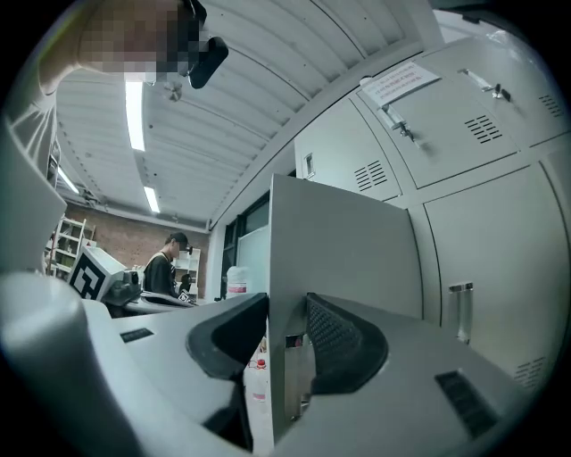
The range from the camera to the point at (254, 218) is 271.8 centimeters.
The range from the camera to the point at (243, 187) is 224.9 centimeters.
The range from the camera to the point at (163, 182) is 214.9 centimeters.
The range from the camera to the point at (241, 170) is 214.0 centimeters.
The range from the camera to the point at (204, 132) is 138.7 centimeters.
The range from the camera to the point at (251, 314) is 8.4 centimeters.
